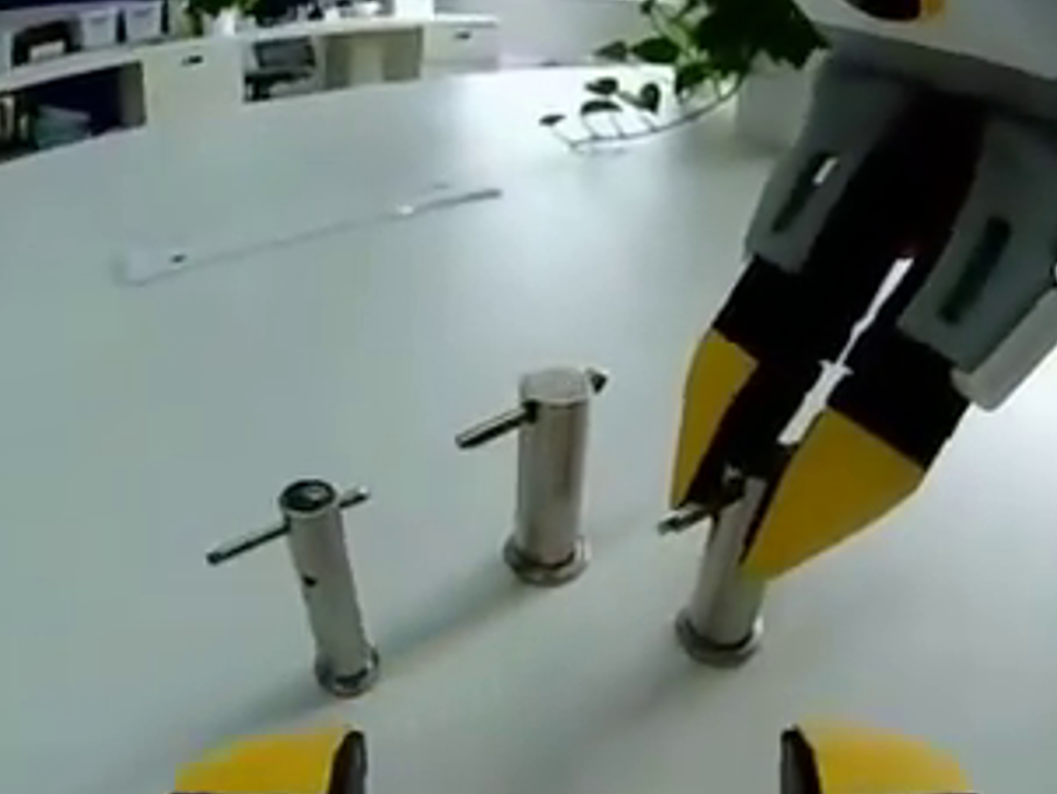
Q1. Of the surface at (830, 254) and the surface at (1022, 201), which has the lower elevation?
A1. the surface at (830, 254)

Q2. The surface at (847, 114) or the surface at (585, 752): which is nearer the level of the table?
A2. the surface at (585, 752)

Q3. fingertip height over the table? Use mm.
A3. 57 mm

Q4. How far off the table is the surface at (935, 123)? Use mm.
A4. 148 mm

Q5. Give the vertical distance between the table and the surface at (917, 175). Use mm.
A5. 134 mm

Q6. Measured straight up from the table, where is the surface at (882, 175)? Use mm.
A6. 133 mm

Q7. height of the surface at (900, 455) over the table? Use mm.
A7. 84 mm

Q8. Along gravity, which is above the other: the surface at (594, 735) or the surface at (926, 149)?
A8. the surface at (926, 149)

